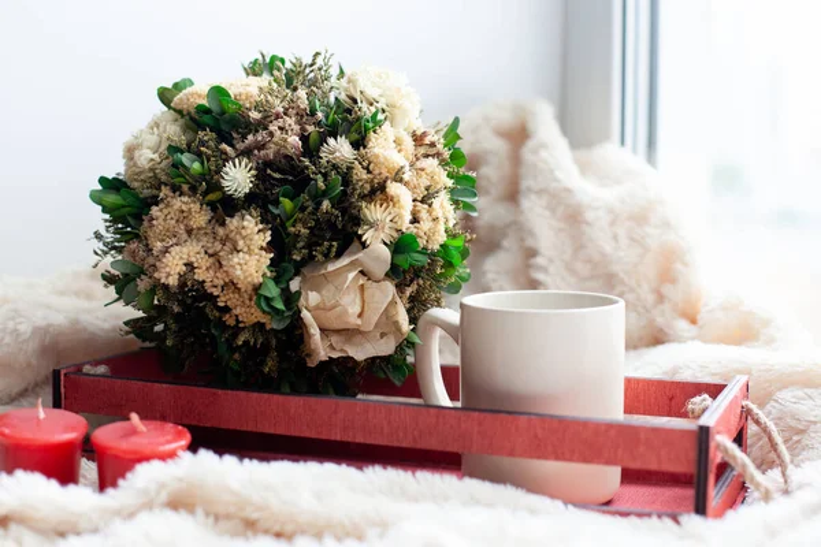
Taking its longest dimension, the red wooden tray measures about 380 millimetres.
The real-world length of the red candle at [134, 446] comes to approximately 48 millimetres.
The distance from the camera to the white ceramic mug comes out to 713 millimetres.
